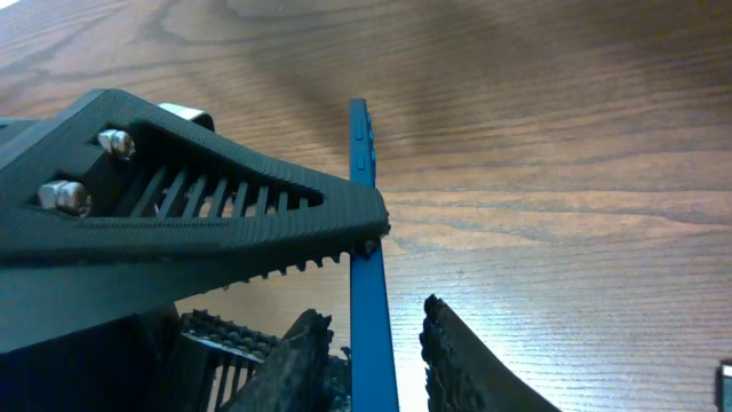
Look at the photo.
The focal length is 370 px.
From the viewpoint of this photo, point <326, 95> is 31cm away.
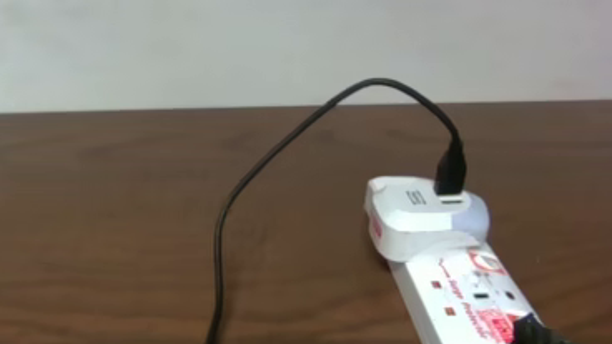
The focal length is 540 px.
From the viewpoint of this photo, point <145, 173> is 48cm away.
